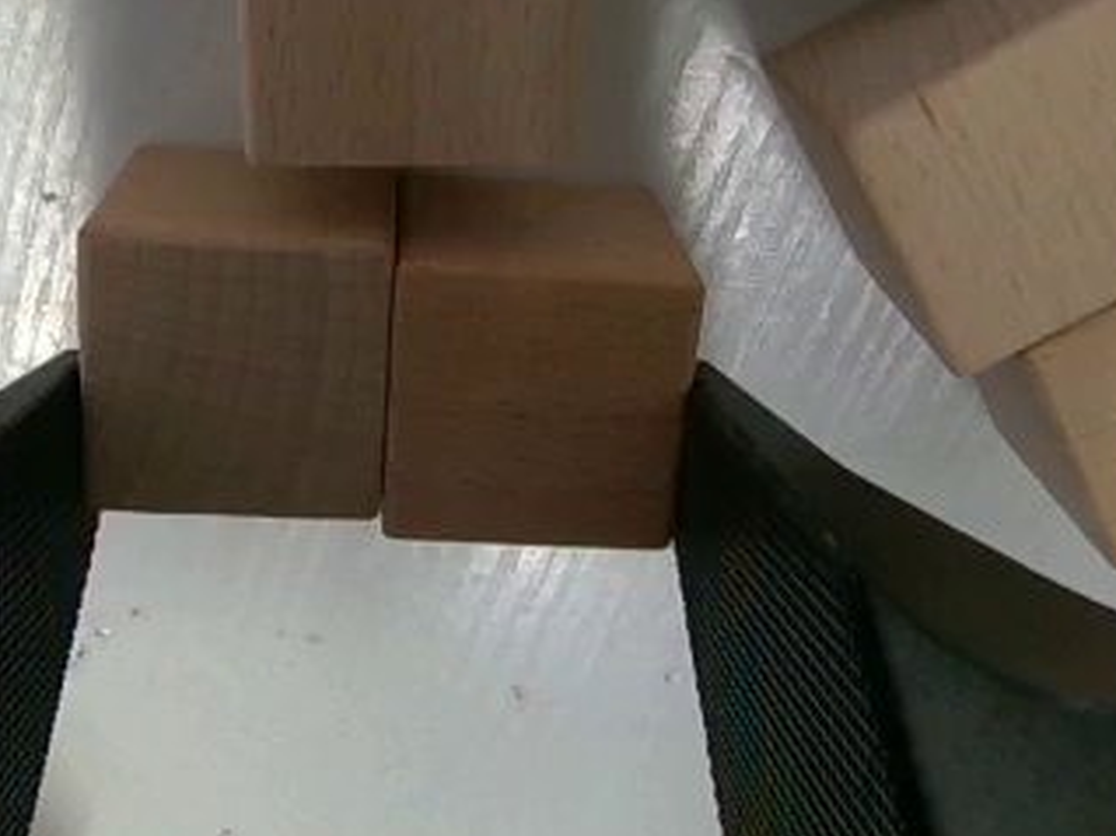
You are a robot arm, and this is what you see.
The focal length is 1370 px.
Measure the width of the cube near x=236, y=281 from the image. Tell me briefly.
Around 2.9 cm across.
